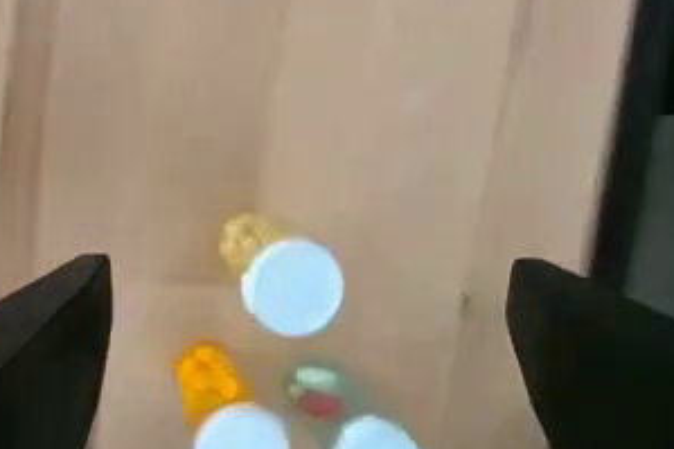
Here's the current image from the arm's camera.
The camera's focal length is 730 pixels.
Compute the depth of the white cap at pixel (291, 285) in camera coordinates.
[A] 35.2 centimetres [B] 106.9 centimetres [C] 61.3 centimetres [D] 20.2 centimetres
D
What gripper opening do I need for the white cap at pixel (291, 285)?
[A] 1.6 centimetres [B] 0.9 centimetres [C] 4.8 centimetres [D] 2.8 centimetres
D
